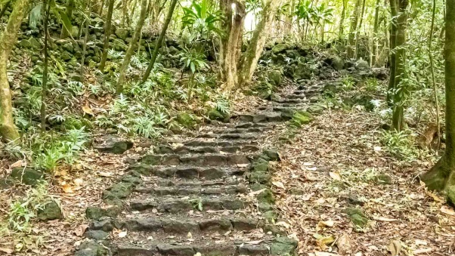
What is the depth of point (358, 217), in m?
4.816
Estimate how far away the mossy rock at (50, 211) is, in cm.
475.8
